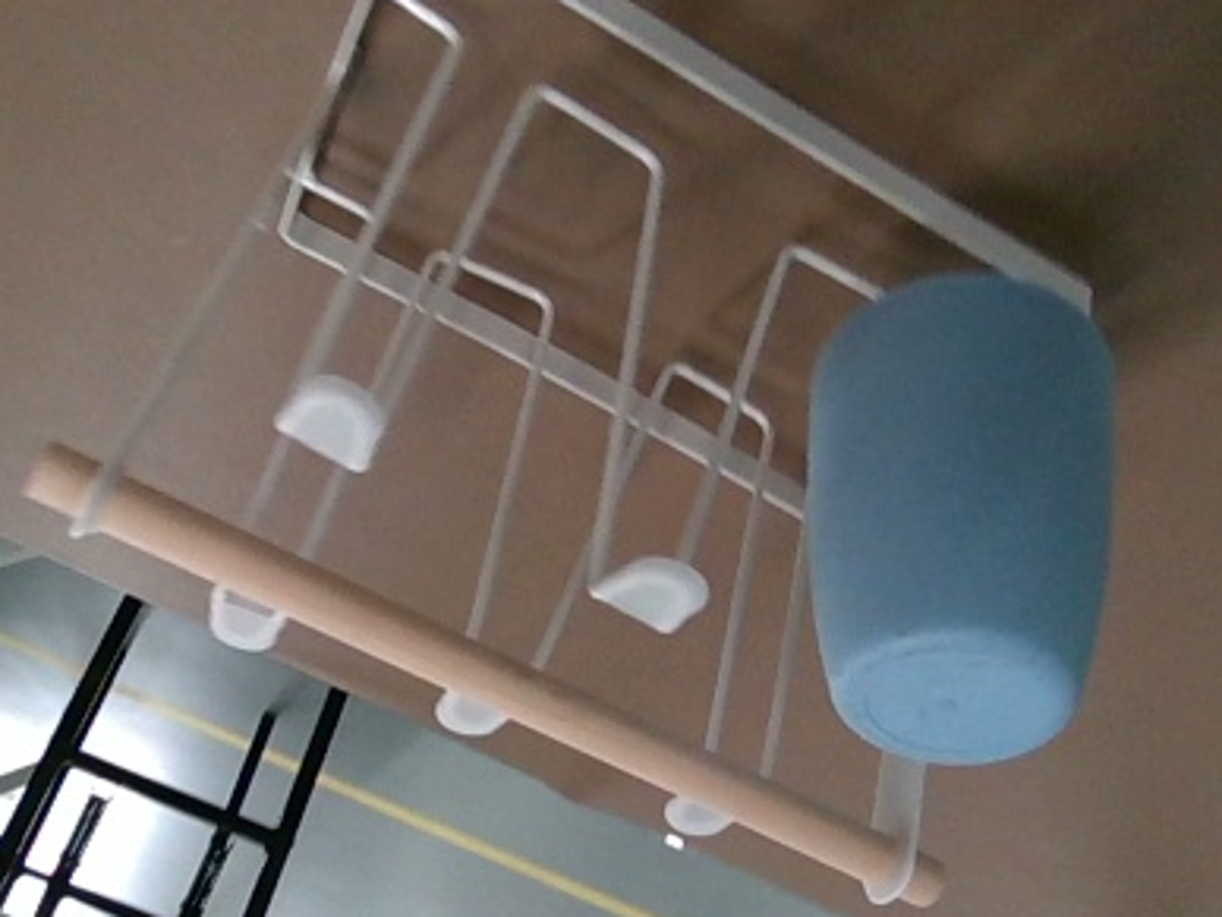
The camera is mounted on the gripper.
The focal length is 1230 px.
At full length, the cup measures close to 11.6 centimeters.
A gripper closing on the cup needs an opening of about 6.8 centimeters.
